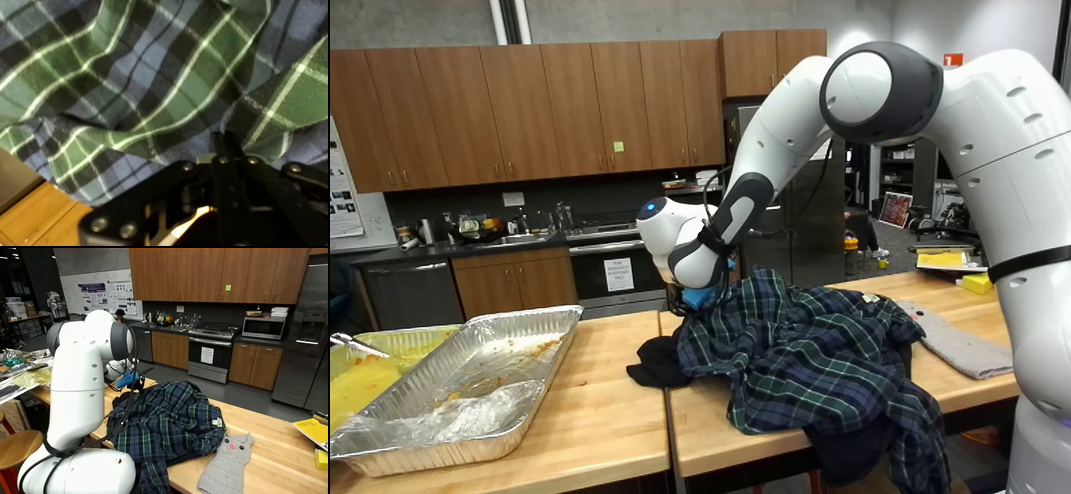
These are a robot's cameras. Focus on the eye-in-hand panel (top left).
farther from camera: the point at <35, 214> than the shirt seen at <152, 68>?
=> Yes
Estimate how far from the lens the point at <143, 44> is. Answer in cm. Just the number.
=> 21.6
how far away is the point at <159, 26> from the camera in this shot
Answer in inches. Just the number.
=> 8.2
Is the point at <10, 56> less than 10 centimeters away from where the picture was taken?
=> No
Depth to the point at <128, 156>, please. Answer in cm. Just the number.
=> 22.0
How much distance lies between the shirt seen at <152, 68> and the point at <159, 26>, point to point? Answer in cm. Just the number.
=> 3.5
